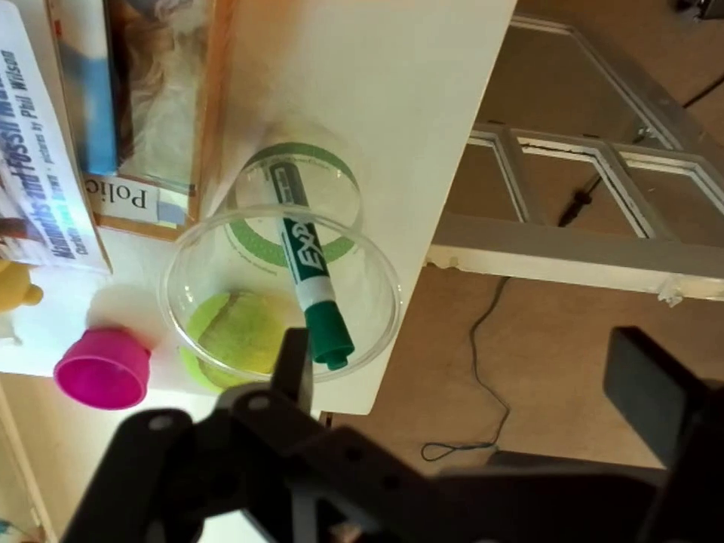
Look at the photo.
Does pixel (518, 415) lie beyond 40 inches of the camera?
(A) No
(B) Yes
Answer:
(B)
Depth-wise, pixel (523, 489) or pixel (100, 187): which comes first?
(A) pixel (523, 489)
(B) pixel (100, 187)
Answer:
(A)
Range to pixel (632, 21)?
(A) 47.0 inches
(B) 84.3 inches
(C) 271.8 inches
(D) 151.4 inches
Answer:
(A)
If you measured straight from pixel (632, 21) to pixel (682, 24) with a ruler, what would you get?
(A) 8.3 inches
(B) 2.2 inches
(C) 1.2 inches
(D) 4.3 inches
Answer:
(D)
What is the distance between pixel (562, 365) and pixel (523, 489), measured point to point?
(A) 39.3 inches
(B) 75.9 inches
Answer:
(B)
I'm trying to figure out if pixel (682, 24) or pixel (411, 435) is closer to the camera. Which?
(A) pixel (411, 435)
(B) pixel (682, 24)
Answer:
(B)
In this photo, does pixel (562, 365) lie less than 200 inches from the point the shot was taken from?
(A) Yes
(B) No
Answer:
(A)
